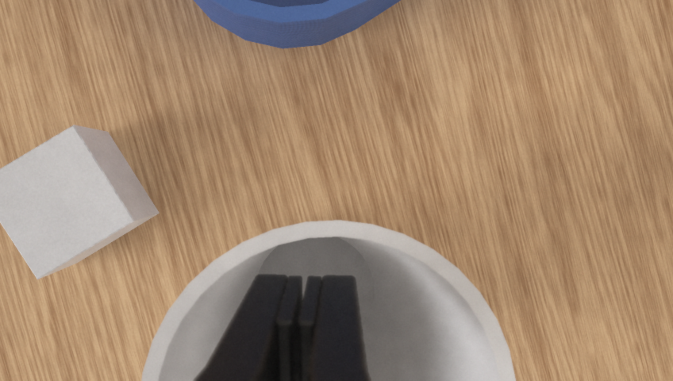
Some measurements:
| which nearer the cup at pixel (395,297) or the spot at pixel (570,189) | the cup at pixel (395,297) |
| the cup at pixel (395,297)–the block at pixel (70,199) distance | 10.4 centimetres |
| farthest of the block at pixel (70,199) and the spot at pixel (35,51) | the spot at pixel (35,51) |
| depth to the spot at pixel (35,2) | 21.6 centimetres |
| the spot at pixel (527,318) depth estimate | 23.1 centimetres |
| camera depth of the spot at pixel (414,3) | 22.4 centimetres |
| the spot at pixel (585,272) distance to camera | 23.2 centimetres |
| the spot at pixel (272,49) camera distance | 22.2 centimetres |
